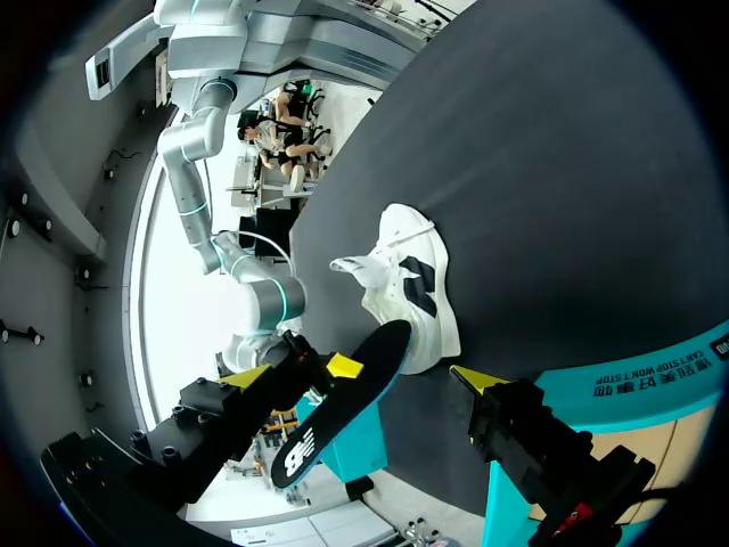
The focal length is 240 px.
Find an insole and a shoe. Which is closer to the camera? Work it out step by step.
Insole: pixel (341, 399), depth ≈ 24.4 cm
Shoe: pixel (411, 291), depth ≈ 34.1 cm
Depths: 24.4 < 34.1
Answer: insole
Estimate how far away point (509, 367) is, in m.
0.27
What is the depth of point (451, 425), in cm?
35.2
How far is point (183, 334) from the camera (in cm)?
247.2
